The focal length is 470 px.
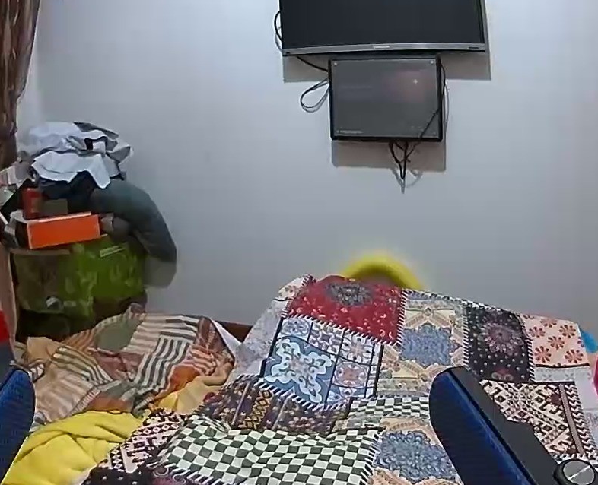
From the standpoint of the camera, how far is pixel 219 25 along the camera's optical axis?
5.676 feet

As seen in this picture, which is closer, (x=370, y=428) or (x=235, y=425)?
(x=370, y=428)

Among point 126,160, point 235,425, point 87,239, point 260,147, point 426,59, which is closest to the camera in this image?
point 235,425

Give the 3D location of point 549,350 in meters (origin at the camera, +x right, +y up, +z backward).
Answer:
(0.530, -0.219, -0.865)

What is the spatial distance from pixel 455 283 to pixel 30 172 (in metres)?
1.733

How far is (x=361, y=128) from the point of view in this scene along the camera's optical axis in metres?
1.592

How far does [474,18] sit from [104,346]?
1574 mm

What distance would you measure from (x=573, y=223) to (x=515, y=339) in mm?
844

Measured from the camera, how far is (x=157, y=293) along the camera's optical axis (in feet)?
6.847

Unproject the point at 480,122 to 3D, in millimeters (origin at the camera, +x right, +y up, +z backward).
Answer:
(644, 410, -1525)

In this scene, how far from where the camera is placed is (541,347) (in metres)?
0.875

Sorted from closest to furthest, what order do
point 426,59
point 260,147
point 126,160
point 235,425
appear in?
1. point 235,425
2. point 426,59
3. point 260,147
4. point 126,160

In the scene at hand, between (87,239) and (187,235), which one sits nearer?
(87,239)

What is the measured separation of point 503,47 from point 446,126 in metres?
0.362

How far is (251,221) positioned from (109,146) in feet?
2.146

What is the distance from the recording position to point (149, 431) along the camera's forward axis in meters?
0.610

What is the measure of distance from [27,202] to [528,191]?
6.221 feet

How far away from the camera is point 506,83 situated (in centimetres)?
146.4

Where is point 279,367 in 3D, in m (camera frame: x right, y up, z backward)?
(-0.031, -0.223, -0.823)

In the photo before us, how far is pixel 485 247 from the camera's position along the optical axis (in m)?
1.615

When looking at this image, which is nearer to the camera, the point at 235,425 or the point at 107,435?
the point at 107,435

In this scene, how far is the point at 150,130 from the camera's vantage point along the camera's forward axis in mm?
1914

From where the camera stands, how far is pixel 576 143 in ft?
4.688
